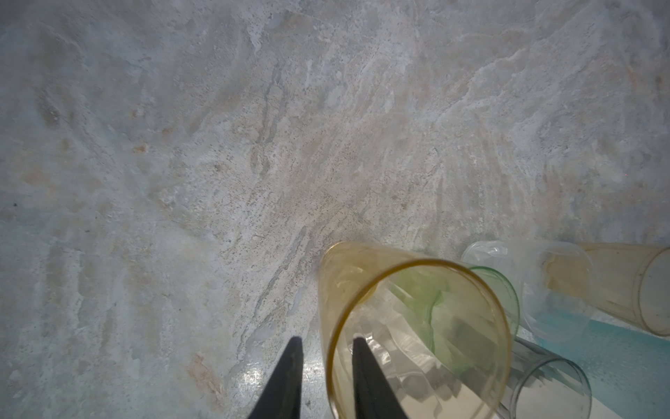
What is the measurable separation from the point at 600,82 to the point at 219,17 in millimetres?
419

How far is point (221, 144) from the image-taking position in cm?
21.0

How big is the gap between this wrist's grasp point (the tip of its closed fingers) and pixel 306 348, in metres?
0.153

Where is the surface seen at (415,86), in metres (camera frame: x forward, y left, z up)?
(0.238, -0.086, 0.120)

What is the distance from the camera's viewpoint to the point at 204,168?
20.8 cm

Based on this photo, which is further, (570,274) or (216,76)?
(570,274)

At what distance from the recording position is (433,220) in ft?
0.807

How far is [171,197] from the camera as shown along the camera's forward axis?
8.05 inches

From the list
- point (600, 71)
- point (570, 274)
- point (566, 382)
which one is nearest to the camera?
point (566, 382)

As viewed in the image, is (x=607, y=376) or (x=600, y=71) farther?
(x=600, y=71)

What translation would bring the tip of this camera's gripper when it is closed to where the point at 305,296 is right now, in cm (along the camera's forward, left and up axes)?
(13.1, 2.4, -2.4)

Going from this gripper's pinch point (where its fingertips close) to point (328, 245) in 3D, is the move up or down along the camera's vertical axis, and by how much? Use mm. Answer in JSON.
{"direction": "up", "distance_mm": 21}

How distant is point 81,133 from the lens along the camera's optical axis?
0.630 ft

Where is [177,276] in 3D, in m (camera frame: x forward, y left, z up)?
(0.207, 0.135, -0.052)

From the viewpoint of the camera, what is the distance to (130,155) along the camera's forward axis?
0.651ft

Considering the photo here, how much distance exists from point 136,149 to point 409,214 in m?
0.254

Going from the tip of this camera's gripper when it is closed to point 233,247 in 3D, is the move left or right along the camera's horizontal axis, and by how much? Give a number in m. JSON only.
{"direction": "left", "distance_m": 0.088}

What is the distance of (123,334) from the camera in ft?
0.660

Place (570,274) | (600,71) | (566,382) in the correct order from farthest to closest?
(600,71), (570,274), (566,382)

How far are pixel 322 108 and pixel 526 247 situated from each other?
26.6 centimetres

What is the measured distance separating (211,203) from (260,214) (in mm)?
43

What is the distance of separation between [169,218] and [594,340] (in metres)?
0.411

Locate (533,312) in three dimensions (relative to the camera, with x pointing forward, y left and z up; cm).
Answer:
(26.8, -23.2, -10.6)

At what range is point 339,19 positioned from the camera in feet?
0.734

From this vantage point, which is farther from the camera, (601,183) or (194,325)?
(601,183)

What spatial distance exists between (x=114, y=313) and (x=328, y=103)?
255 millimetres

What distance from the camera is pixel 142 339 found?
8.03 inches
